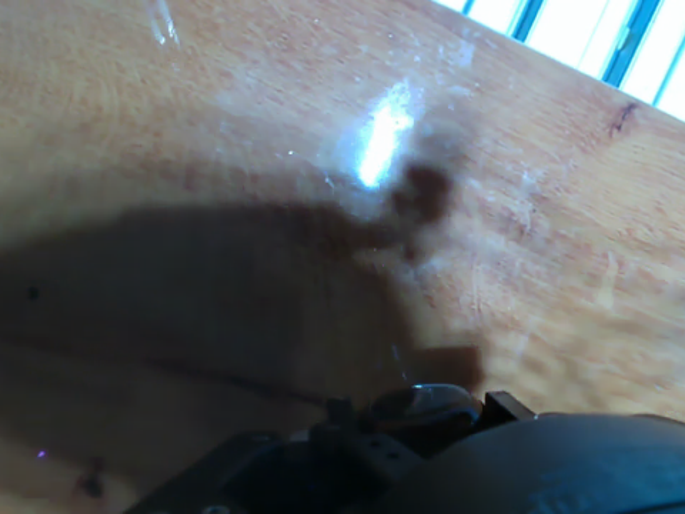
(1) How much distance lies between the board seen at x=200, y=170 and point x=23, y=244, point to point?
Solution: Roughly 3.1 inches in a straight line.
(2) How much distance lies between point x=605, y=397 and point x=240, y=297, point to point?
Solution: Roughly 6.7 inches in a straight line.
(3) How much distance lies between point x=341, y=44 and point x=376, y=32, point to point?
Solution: Roughly 0.6 inches in a straight line.
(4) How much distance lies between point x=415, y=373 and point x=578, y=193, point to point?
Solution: Roughly 4.1 inches in a straight line.
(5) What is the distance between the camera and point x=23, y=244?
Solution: About 10.2 inches from the camera.
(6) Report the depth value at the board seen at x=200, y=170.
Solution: About 10.4 inches.
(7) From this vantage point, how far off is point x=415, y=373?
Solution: Its depth is about 11.2 inches.
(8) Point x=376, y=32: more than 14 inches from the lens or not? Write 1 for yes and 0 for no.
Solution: 0
